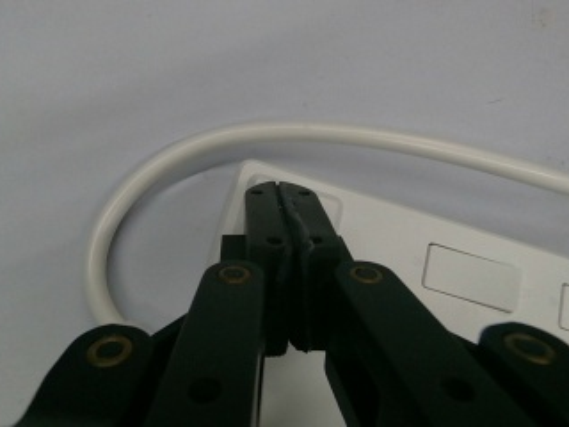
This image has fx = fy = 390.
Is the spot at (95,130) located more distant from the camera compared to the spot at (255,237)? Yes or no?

Yes

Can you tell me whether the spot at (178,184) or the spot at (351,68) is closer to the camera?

spot at (178,184)

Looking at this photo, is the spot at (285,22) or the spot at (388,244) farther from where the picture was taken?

spot at (285,22)

